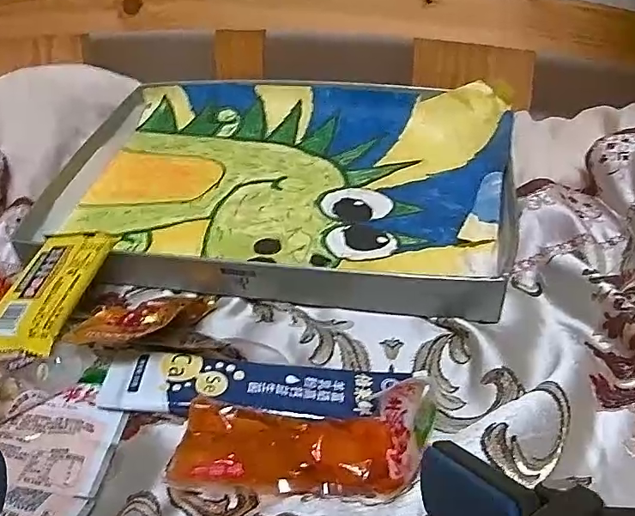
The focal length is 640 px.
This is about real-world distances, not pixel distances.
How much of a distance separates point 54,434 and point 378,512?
17.5 cm

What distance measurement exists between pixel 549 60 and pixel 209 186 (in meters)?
0.34

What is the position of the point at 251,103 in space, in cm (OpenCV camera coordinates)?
(-5.9, -14.5, 58.8)

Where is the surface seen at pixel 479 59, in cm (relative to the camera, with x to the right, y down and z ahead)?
(15.5, -18.4, 56.8)

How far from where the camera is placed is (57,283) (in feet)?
1.19

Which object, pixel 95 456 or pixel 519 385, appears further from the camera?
pixel 519 385

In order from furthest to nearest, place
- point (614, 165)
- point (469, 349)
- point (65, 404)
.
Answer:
point (614, 165) > point (469, 349) > point (65, 404)

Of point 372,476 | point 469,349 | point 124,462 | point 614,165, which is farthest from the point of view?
point 614,165

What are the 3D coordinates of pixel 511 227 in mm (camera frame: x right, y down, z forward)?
(128, -20, 408)

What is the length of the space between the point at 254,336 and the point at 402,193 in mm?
178

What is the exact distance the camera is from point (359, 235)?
17.91 inches

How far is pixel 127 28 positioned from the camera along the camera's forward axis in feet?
1.92

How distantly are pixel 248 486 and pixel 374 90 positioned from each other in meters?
0.40

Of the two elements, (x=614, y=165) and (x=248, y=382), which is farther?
(x=614, y=165)

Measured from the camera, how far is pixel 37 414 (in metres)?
0.31

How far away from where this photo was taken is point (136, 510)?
25.5 centimetres

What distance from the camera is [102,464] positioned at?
0.946 feet

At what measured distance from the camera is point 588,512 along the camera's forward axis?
8.1 cm

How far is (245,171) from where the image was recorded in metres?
0.53

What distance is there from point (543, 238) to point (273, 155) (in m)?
0.24

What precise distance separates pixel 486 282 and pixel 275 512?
0.19m

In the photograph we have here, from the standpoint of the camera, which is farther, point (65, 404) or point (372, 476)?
point (65, 404)

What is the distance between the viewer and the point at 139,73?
2.014 ft
